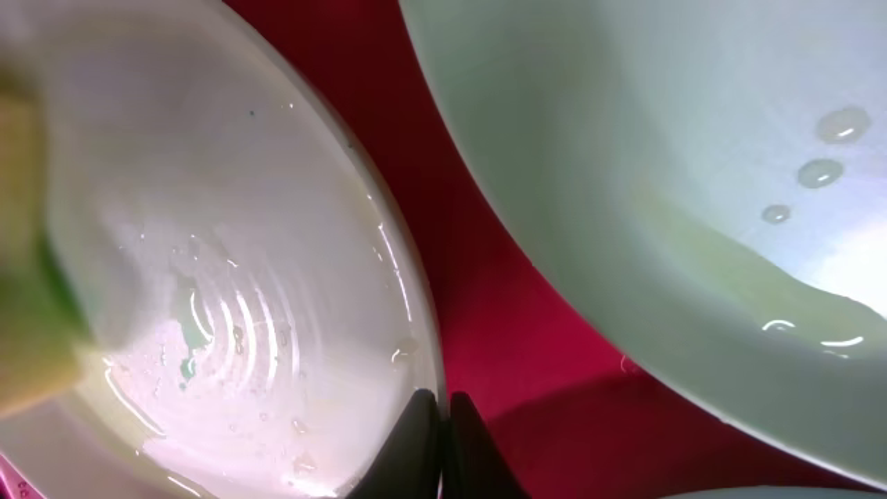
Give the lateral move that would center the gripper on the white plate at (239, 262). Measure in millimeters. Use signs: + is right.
-53
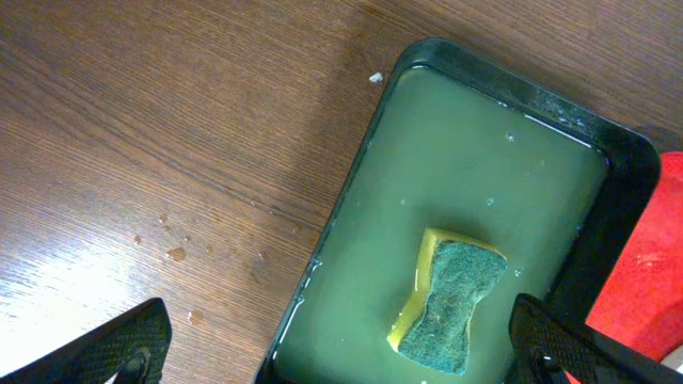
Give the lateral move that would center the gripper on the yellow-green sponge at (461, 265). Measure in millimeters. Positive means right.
+82
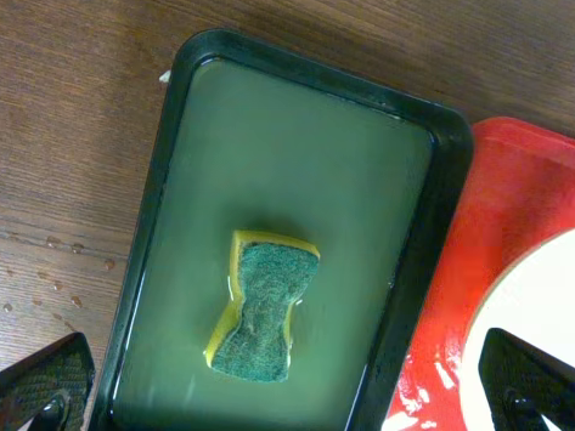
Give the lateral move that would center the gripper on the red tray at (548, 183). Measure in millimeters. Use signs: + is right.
+205
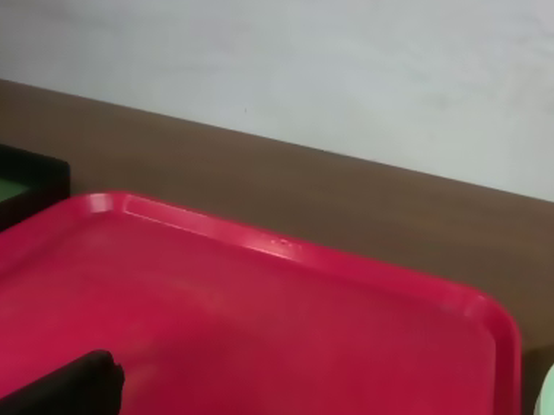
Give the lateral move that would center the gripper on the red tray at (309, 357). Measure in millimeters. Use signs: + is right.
-24
